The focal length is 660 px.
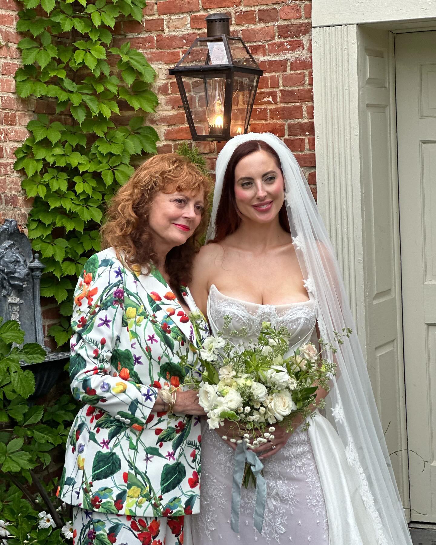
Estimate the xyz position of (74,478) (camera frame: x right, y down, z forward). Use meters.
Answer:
(-0.50, 0.71, 2.29)

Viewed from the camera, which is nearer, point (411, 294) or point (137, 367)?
point (137, 367)

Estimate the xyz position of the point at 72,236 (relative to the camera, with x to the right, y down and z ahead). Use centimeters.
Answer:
(-76, -19, 345)

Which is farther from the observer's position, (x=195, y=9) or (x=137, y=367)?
(x=195, y=9)

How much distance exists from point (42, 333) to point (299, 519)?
1547 mm

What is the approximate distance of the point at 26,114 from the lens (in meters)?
3.26

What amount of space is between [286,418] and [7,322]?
1.22 meters

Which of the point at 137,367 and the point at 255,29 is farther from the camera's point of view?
the point at 255,29

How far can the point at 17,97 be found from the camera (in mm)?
3207

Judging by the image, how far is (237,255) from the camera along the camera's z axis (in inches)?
107

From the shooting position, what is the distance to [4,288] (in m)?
3.05

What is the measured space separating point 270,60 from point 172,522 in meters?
2.19

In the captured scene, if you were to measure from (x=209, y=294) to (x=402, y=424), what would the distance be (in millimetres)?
1636

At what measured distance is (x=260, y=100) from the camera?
3.33 meters

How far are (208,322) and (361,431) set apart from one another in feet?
2.37

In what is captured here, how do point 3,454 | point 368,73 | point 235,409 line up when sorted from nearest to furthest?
1. point 235,409
2. point 3,454
3. point 368,73

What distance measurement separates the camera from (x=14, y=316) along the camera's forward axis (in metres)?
3.06

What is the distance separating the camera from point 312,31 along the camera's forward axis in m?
3.17

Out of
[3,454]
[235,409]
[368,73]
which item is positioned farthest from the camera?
[368,73]

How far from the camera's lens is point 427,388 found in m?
3.62

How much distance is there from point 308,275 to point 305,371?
19.0 inches

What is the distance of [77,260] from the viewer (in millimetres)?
3410

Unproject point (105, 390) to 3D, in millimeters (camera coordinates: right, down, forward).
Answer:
(-364, 380, 2137)
